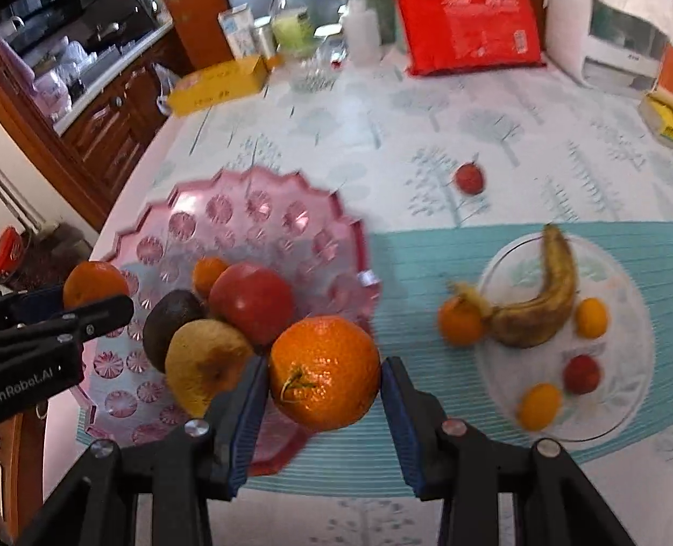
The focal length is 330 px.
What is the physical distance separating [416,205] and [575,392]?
0.231m

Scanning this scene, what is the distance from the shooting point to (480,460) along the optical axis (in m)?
0.064

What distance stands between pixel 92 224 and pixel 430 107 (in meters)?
1.283

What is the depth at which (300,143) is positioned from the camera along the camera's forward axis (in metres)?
0.406

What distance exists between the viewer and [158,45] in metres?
1.361

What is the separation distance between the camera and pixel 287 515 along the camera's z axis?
194mm

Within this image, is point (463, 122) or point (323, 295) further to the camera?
point (463, 122)

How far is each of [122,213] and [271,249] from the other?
0.964 ft

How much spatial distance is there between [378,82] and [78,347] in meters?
0.533

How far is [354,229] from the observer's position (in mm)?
227

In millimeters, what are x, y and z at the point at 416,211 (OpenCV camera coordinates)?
(80, -61, 318)

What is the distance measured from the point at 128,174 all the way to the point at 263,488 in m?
1.529

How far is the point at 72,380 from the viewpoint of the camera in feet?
0.292

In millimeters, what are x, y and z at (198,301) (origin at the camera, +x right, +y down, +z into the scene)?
(-123, 25, 275)

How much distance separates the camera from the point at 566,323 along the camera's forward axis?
9.12 inches

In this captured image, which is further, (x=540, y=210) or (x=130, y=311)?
(x=540, y=210)

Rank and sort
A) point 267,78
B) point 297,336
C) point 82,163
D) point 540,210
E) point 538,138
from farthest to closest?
point 82,163, point 267,78, point 538,138, point 540,210, point 297,336

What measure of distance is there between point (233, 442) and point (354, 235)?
17.3 centimetres

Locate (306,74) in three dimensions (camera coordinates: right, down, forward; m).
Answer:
(-0.045, -0.322, 0.462)

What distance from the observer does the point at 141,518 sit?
0.194 m

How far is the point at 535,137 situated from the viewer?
1.163 feet

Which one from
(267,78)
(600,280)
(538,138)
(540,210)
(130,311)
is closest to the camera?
(130,311)

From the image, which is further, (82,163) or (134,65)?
(134,65)
